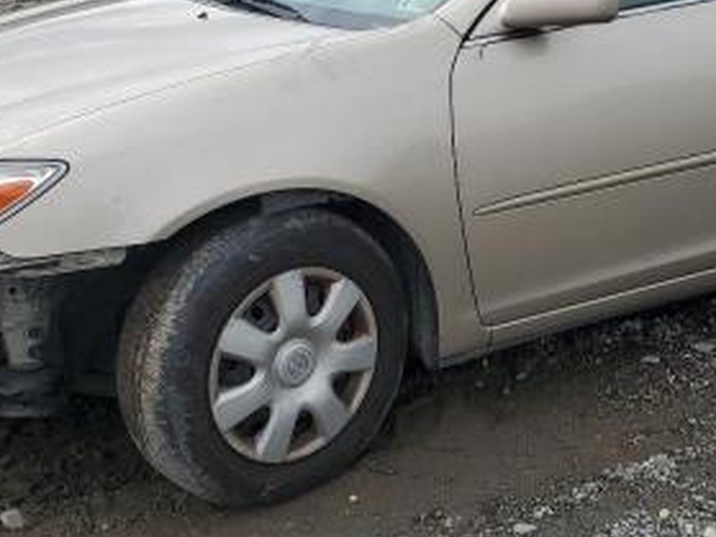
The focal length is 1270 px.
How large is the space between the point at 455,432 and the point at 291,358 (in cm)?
66

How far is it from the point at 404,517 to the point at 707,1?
1577 mm

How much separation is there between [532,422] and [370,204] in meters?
0.86

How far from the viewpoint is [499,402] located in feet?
11.8

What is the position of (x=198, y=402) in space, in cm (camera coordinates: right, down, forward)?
(-35, 29, 291)

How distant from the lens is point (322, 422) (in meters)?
3.09

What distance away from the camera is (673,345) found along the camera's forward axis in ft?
12.6

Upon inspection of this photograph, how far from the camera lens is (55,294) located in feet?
9.50

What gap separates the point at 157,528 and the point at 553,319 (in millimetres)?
1097

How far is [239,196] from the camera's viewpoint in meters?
2.86

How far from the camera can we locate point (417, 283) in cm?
317

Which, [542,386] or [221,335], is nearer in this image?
[221,335]

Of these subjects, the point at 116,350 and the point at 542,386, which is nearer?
the point at 116,350

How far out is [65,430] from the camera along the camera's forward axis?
141 inches

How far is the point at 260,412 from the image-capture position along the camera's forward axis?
3.02 meters

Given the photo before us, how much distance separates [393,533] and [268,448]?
0.35 m

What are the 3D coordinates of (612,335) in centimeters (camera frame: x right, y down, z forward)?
(79, 21, 391)

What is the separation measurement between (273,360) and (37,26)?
4.54ft

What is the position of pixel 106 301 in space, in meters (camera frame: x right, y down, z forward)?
(-0.56, 0.07, 2.98)

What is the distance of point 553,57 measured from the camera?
3.12 m

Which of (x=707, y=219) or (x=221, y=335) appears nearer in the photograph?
(x=221, y=335)
